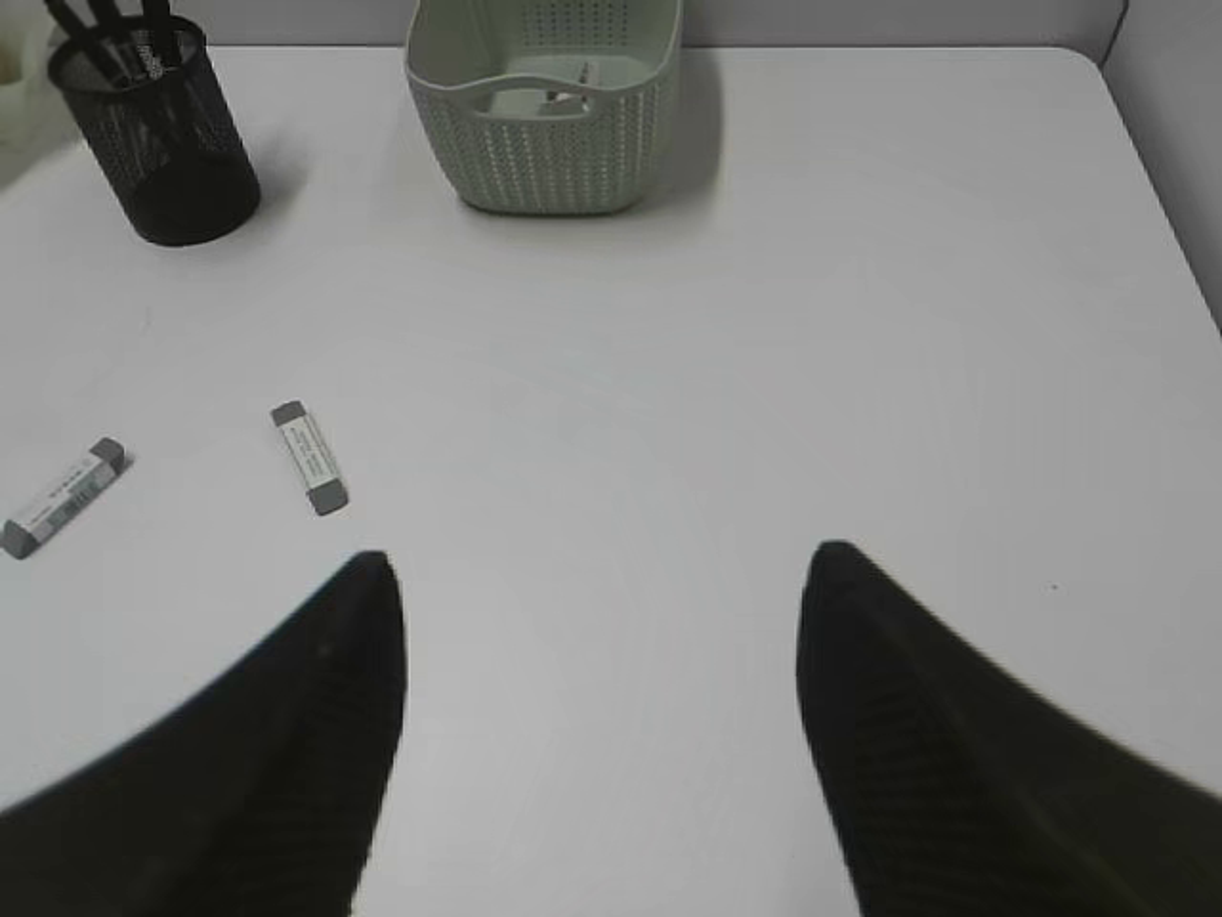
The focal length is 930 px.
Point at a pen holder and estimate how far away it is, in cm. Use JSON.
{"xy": [159, 128], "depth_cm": 49.2}
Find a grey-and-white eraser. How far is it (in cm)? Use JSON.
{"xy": [302, 438], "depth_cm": 44.4}
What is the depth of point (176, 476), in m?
0.444
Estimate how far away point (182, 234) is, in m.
0.543
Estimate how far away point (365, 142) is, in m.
0.606
